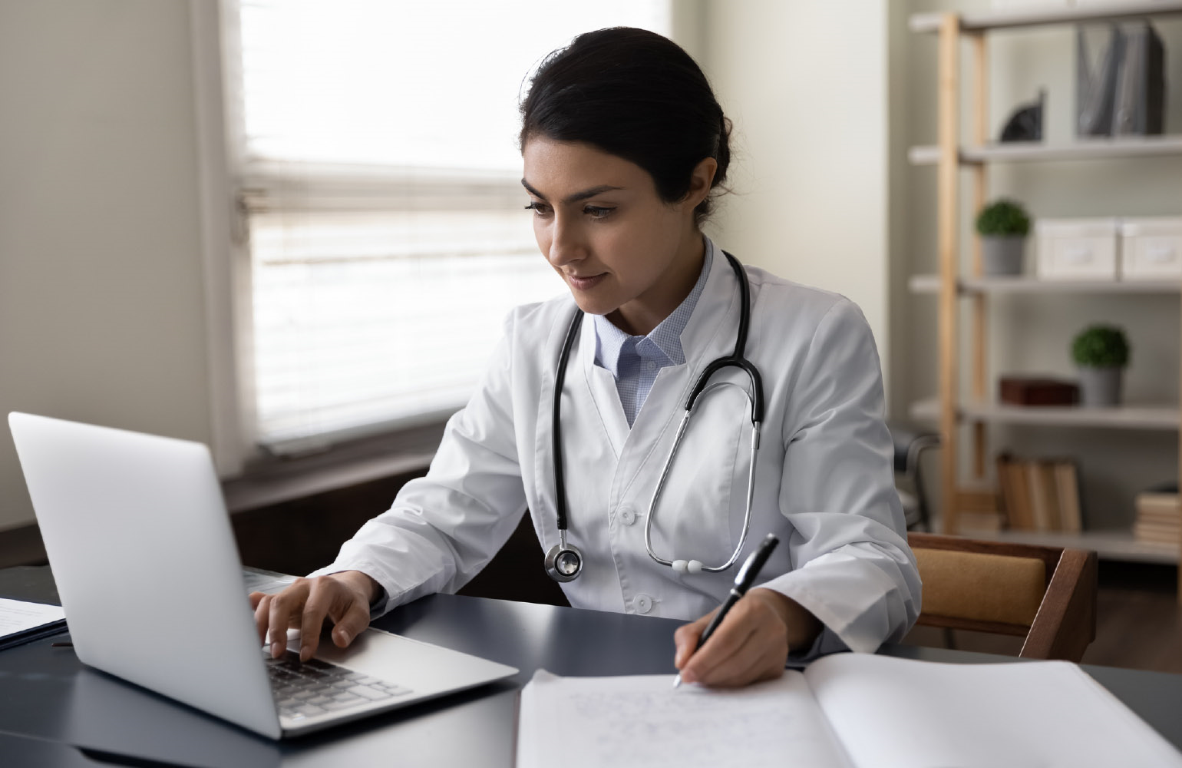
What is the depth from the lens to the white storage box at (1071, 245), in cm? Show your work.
Edge pixels: (1035, 249), (1117, 249)
Physical span parallel to the image plane ≈ 24.3 cm
Span in pixels = 1117 - 1035 = 82 px
Focal length ≈ 1150 px
Distance = focal length · physical span / span in pixels = 1150 · 24.3 / 82 = 340.8 cm
